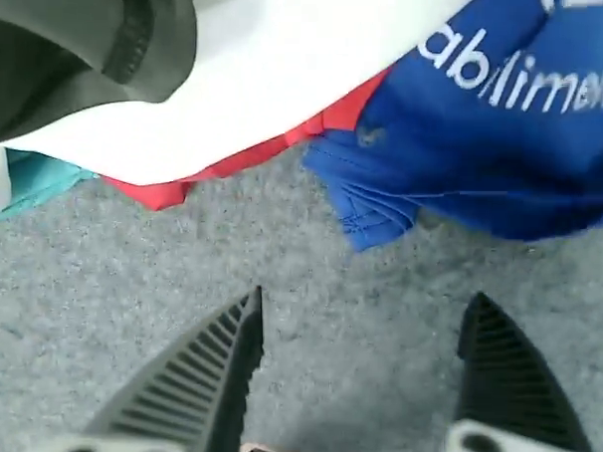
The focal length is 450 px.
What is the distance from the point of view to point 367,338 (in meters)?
0.237

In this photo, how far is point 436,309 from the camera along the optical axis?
0.781ft

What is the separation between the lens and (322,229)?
8.09 inches

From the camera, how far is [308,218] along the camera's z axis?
202 mm

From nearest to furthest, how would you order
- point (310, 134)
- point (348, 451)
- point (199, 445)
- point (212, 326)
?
point (199, 445), point (212, 326), point (310, 134), point (348, 451)

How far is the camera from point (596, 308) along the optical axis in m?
0.244

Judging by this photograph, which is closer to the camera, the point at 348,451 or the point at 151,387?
the point at 151,387

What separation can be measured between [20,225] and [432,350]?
0.704ft

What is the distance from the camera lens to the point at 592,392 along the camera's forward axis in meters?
0.271

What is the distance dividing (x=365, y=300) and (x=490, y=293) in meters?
0.066

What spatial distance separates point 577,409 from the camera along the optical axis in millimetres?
277

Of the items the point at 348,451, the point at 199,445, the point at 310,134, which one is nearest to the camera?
the point at 199,445

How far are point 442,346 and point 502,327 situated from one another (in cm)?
14.7

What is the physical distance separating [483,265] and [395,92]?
0.100m

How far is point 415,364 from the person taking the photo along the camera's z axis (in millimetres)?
252

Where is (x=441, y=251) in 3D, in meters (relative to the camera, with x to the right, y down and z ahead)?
(0.068, 0.012, 0.224)

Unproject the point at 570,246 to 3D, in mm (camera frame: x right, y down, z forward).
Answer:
(132, 10, 226)

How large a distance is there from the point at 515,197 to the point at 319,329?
0.109 metres

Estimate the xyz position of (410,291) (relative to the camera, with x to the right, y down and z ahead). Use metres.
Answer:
(0.055, 0.033, 0.231)

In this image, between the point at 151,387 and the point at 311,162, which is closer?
the point at 151,387

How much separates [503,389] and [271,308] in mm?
136

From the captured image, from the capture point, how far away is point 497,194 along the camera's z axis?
0.665ft

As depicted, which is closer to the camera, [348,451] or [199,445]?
[199,445]
